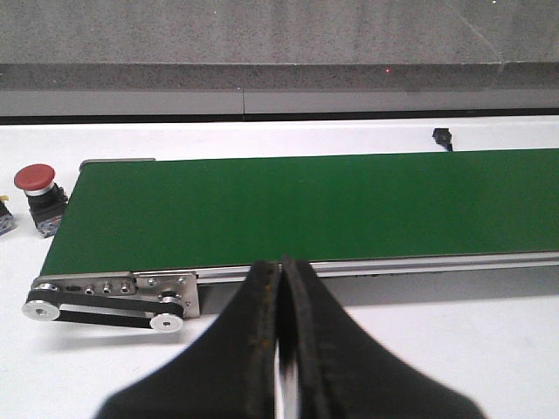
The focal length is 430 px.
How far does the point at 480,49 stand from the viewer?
63.3cm

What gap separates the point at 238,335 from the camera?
0.077 metres

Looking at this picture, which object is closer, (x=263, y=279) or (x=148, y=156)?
(x=263, y=279)

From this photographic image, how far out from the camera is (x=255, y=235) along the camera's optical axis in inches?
15.55

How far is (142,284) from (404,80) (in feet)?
1.518

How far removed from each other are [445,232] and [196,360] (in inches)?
14.69

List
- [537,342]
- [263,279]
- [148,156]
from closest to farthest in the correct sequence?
[263,279] < [537,342] < [148,156]

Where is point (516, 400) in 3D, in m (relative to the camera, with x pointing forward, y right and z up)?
(0.358, 0.196, -0.175)

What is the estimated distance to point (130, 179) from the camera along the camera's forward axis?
44.7 centimetres

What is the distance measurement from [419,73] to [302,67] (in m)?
0.170

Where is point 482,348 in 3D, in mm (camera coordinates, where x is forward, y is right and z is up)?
(391, 183, -143)

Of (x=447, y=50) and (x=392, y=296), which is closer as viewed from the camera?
(x=392, y=296)

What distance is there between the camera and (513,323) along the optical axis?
40.5 cm

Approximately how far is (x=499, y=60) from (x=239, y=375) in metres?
0.668

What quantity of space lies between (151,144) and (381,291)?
1.217ft

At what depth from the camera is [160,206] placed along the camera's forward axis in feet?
1.375

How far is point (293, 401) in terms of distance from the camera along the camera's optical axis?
0.097 m

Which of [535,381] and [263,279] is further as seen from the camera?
[535,381]

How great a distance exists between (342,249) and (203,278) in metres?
0.125

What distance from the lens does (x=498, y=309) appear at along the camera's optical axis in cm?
41.7

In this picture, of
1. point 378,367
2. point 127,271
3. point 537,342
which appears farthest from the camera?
point 537,342

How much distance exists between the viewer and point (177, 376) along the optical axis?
6.4cm

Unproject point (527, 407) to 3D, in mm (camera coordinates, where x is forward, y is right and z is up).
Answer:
(353, 203, -178)
